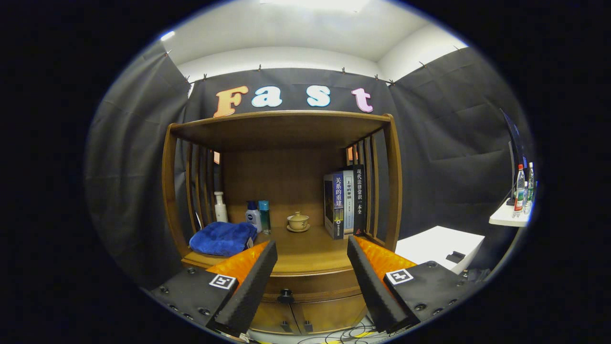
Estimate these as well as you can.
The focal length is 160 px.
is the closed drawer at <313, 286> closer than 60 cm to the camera Yes.
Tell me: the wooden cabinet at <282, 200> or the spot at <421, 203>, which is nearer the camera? wooden cabinet at <282, 200>
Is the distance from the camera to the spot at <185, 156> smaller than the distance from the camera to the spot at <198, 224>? No.
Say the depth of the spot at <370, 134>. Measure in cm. 45.1
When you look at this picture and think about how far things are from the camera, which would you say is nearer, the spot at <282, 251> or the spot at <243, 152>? spot at <282, 251>
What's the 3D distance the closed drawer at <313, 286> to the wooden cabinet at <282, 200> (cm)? 41.9
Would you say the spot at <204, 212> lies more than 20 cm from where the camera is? Yes.
